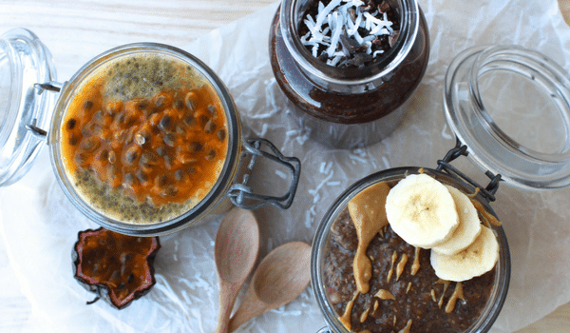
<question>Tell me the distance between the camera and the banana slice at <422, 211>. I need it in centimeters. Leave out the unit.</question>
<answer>26.9</answer>
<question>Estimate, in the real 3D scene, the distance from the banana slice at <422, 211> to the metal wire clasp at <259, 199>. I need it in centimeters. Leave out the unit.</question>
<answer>7.6</answer>
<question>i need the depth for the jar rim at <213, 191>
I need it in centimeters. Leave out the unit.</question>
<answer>27.8</answer>
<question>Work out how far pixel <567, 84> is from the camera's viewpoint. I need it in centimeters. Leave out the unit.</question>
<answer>32.0</answer>
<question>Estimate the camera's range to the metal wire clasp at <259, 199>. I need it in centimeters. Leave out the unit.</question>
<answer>29.1</answer>
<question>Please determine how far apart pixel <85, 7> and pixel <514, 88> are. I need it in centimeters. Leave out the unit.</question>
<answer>24.6</answer>
